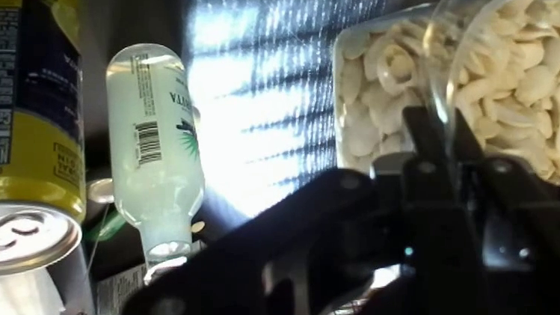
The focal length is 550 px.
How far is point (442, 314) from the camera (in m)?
0.075
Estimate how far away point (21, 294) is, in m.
0.370
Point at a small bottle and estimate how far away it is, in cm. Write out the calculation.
Pixel: (155, 150)
Endpoints: (112, 166), (198, 157)
Apparent span = sqrt((198 - 112)^2 + (166 - 157)^2) = 86 px
Physical span: about 4.6 cm
Depth = focal length * physical span / apparent span = 550 * 4.6 / 86 = 29.4 cm
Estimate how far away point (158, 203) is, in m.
0.289
